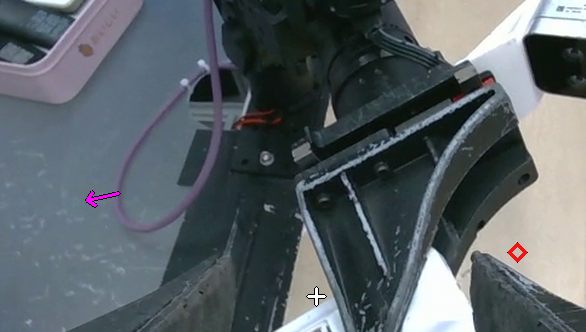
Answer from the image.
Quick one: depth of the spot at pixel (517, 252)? 15.9 in
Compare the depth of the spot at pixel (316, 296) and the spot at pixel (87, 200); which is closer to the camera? the spot at pixel (316, 296)
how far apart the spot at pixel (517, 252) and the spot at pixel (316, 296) 6.5 in
